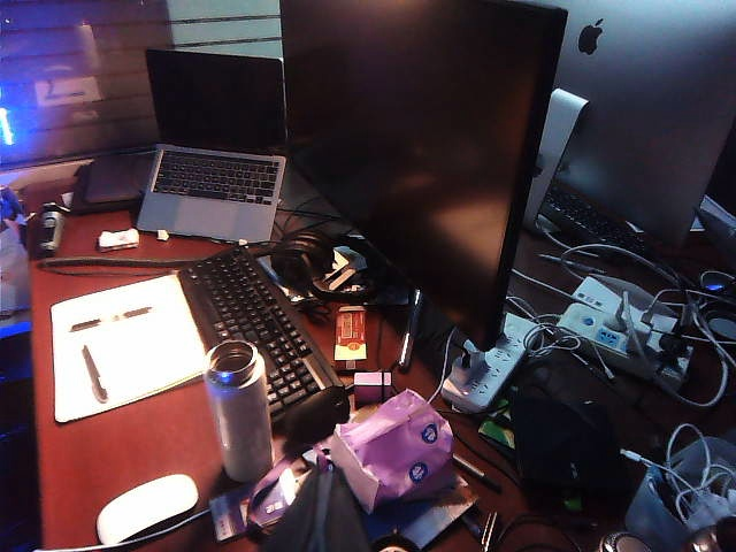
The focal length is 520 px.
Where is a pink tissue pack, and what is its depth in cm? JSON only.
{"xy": [396, 450], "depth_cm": 64.2}
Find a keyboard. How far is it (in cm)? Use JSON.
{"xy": [260, 315], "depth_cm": 91.4}
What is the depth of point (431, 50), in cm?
63.4
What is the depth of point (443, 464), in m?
0.659
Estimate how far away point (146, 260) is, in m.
1.080
